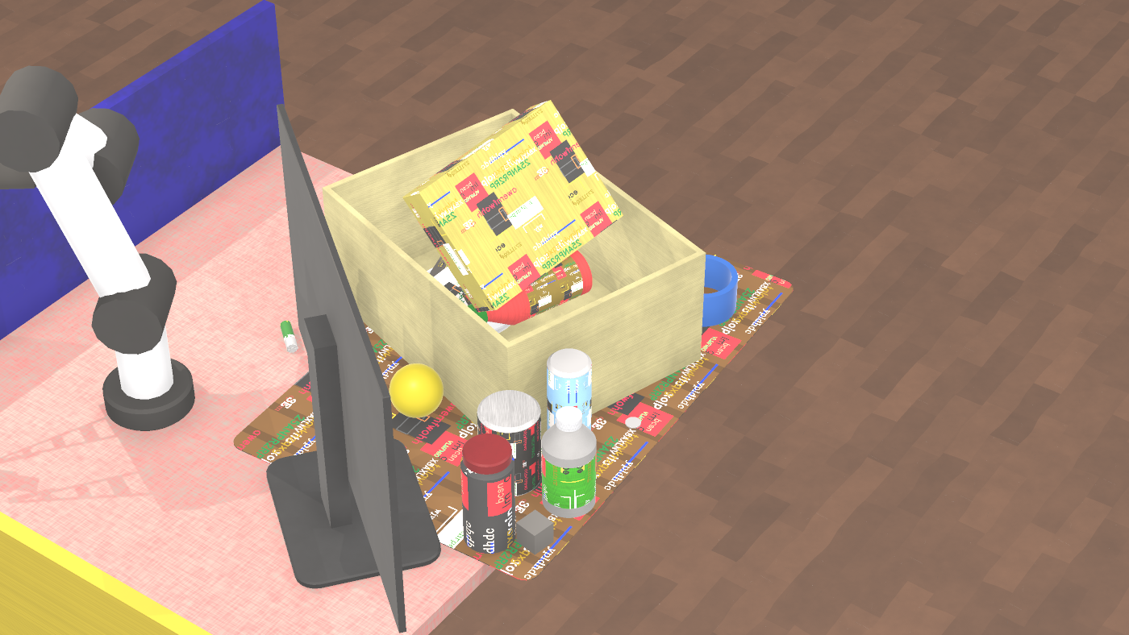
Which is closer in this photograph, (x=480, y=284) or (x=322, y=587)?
(x=322, y=587)

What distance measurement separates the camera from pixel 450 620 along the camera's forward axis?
3.257 metres

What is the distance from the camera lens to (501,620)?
325.7 centimetres

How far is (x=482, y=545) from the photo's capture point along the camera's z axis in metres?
2.487

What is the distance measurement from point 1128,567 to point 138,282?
1.628 m

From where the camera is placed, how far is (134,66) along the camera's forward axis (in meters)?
4.452

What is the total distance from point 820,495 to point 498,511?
112.1cm

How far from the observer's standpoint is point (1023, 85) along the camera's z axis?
14.424 feet

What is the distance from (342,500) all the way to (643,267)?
0.531 meters

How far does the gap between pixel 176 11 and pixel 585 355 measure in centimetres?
232.5

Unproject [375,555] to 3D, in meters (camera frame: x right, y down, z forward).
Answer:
(-0.207, 0.260, 2.382)

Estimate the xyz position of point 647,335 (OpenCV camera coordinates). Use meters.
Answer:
(0.101, 0.022, 2.677)

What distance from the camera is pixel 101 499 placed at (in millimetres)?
2575

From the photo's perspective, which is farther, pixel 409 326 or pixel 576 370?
pixel 409 326

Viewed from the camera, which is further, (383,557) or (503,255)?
(503,255)

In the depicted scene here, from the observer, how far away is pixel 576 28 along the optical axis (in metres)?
4.566

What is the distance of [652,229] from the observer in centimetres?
272.9
